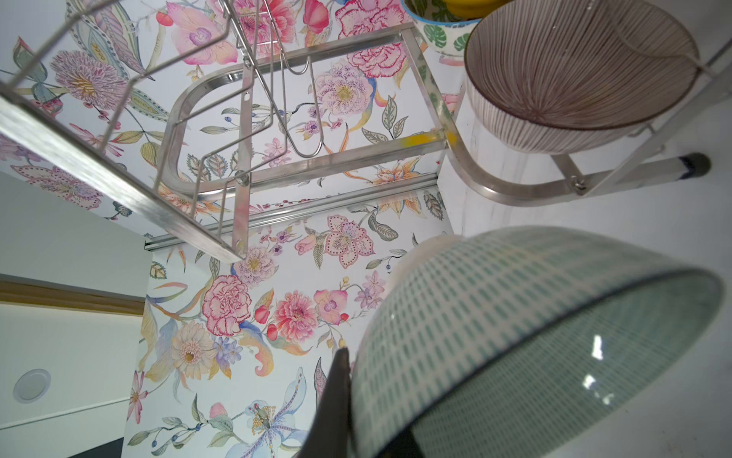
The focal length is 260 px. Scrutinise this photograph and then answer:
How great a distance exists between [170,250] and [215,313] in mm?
270

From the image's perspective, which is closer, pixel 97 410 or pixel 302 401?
pixel 302 401

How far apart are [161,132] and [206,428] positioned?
66.6cm

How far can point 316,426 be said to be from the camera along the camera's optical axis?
6.1 cm

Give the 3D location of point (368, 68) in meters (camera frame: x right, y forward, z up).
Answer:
(0.023, 0.473, 0.258)

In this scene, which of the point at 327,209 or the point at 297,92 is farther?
the point at 327,209

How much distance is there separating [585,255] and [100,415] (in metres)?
2.486

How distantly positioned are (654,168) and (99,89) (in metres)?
0.695

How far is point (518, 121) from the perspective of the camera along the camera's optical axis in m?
0.139

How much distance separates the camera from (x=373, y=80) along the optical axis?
1.630ft

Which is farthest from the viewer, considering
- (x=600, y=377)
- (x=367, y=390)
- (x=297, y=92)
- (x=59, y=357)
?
(x=59, y=357)

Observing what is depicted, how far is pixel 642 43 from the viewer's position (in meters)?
0.151

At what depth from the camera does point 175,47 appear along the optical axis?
1.282 ft

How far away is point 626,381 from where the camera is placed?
3.77 inches

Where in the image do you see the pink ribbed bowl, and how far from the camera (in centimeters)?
(574, 71), 17.8 centimeters

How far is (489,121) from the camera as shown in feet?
0.527

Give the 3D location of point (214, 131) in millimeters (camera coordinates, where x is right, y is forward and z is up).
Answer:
(-296, 534, 167)

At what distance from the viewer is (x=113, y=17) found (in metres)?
0.345
